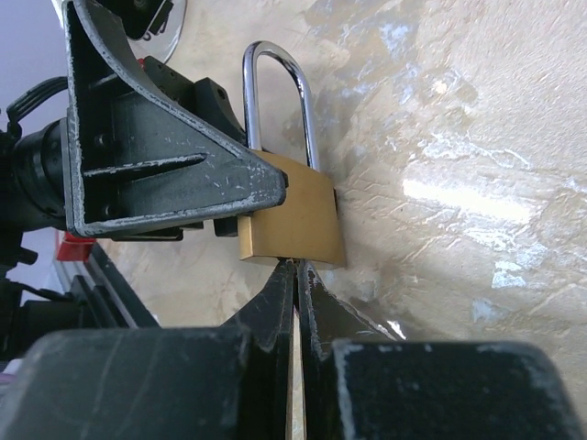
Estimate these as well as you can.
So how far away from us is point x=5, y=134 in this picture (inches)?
8.0in.

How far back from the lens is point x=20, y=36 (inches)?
21.2in.

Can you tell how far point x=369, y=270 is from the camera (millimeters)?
170mm.

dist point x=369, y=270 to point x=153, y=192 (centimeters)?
10.1cm.

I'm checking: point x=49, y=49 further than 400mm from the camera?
Yes.

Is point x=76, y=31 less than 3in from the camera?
No.

